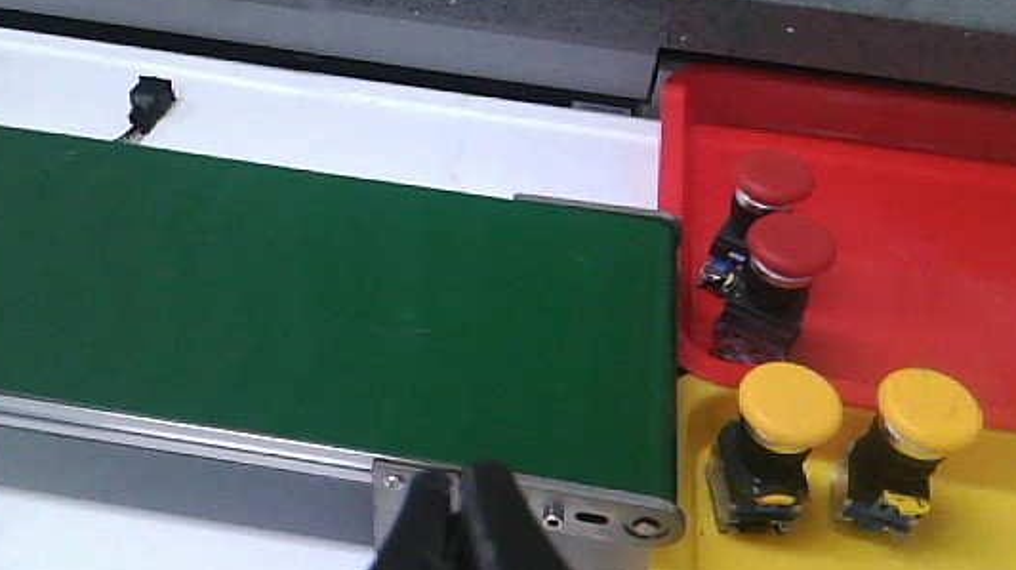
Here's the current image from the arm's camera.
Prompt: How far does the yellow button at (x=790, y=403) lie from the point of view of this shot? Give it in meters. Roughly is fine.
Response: 0.35

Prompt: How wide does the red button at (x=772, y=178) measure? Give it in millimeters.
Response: 35

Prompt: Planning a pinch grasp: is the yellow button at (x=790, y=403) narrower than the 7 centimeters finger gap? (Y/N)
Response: Y.

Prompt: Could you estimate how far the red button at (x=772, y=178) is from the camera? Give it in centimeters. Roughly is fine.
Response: 44

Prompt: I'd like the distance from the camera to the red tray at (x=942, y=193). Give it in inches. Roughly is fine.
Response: 22

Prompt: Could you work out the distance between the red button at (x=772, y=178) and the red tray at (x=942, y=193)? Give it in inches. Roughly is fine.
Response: 7

